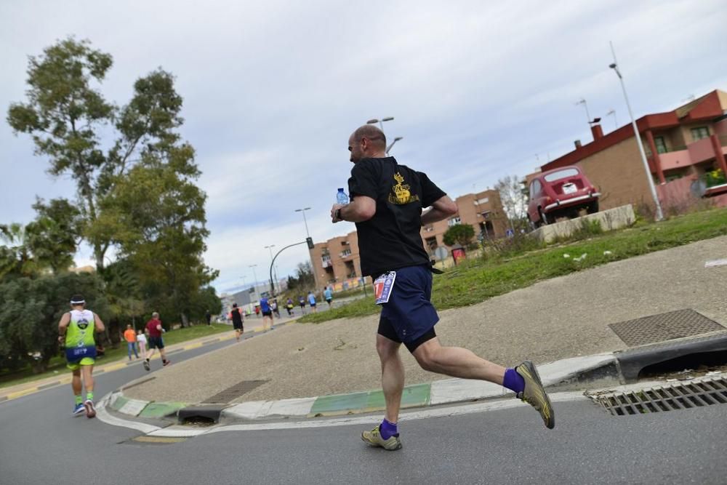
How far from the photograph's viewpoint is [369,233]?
313 centimetres

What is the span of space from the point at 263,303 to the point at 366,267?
20.7 metres

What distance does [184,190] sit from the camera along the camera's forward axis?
115ft

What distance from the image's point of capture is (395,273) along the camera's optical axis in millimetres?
2998

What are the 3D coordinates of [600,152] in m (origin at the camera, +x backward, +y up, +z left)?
(-33.53, 6.01, -15.82)

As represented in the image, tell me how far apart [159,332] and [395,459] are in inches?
535

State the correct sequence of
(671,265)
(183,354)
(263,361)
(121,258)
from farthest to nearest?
(121,258) → (183,354) → (263,361) → (671,265)

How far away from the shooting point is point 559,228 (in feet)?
41.6

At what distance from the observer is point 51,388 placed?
14.4m

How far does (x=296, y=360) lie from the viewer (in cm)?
745

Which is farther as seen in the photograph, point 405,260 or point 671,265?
point 671,265

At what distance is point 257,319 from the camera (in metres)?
50.0

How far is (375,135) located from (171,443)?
3.43 m

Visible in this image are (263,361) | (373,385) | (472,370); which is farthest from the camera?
(263,361)

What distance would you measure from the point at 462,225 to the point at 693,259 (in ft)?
144

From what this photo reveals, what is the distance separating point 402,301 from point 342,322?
7.60 meters

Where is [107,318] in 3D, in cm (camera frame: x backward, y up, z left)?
(-2583, -388, 1315)

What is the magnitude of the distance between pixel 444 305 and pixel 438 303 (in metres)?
0.32

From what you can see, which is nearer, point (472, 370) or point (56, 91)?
point (472, 370)

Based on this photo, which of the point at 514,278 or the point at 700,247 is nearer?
the point at 700,247

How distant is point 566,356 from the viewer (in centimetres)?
433

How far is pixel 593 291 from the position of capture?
6270 mm

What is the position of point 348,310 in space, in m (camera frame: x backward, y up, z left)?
(-12.20, -1.66, 0.36)
